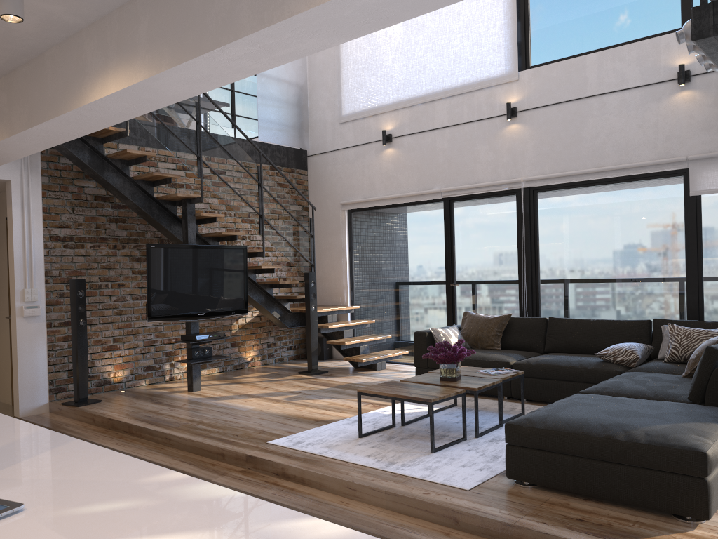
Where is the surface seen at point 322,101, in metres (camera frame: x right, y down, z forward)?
(-0.51, -2.47, 8.65)

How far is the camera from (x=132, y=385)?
680 cm

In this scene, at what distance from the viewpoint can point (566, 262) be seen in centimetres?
652

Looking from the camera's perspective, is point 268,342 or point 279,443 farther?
point 268,342

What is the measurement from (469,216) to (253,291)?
107 inches

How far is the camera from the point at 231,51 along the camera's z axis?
2875mm

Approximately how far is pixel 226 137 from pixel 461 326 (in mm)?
3211

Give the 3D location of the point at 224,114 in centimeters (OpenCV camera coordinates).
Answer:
(-142, -173, 653)

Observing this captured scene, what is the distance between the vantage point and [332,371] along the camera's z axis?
7.51 meters

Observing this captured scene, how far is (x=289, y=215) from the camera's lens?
7.28 metres

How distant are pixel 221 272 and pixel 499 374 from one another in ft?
10.4

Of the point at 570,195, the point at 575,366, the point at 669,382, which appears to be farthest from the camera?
the point at 570,195

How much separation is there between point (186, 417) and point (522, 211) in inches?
158

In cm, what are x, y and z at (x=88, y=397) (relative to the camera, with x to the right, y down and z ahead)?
(-274, 120, 631)

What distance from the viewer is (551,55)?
258 inches

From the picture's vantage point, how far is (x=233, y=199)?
262 inches

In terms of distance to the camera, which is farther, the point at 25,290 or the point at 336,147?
the point at 336,147

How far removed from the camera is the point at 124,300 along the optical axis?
22.1 feet

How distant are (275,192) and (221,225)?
3.33ft

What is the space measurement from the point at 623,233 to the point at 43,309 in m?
5.75

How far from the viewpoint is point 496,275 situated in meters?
7.06

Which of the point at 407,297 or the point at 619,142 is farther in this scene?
the point at 407,297

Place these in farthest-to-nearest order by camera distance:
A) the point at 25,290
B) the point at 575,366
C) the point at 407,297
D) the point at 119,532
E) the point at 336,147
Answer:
the point at 336,147 > the point at 407,297 > the point at 25,290 > the point at 575,366 > the point at 119,532
